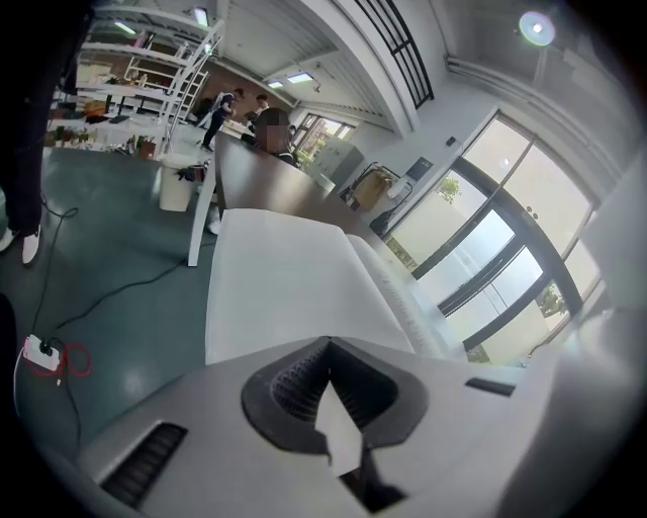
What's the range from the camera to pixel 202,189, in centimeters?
about 51.9 cm
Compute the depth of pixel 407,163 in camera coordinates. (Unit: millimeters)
about 2346 mm
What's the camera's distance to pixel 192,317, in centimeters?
about 60.2 cm
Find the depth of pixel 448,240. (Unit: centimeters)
about 220.3 cm
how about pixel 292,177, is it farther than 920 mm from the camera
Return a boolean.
false
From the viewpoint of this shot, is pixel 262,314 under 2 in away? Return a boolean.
false
